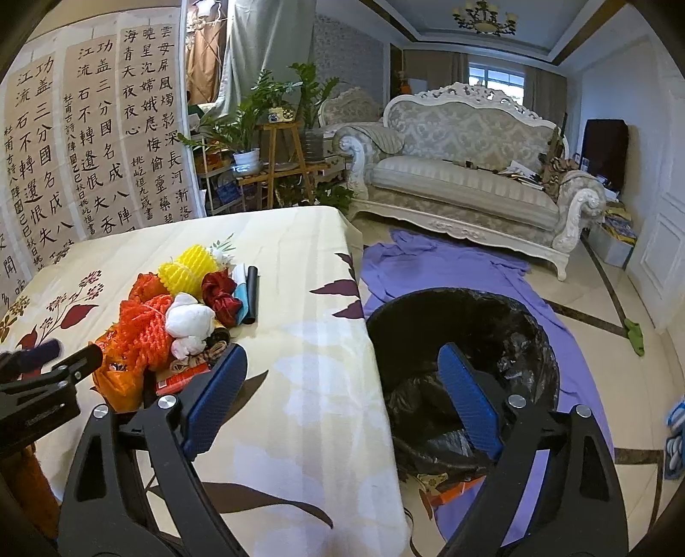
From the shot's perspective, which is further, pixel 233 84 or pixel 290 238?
pixel 233 84

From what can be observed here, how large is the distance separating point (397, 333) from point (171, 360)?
11.58 inches

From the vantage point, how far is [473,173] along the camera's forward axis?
140.3 centimetres

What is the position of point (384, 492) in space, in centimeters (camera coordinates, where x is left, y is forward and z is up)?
(-2.4, 11.8, -12.9)

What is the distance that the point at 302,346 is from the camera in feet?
0.71

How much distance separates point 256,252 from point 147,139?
1038mm

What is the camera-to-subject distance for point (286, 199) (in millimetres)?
1570

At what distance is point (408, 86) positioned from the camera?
4181mm

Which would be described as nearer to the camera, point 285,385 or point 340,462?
point 340,462

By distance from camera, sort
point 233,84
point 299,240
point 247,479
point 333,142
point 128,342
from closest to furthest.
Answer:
point 247,479, point 128,342, point 299,240, point 233,84, point 333,142

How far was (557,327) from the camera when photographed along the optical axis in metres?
0.97

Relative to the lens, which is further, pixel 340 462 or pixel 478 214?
pixel 478 214

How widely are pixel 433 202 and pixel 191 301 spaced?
5.278 ft

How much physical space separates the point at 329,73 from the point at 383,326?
12.019 ft

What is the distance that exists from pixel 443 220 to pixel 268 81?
136.8 cm

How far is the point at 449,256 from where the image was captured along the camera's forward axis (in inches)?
58.80

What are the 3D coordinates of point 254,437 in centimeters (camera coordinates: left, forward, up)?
(6.0, 14.8, -10.9)

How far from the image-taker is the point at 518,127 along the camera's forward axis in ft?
4.93

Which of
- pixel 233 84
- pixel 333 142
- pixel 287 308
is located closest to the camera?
pixel 287 308

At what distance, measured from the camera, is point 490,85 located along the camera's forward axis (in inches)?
147.35

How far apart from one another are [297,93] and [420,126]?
111.9 centimetres

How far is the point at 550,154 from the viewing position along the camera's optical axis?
1.34 metres

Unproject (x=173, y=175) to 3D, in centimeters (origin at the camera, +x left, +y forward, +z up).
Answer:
(80.6, 99.4, 47.8)
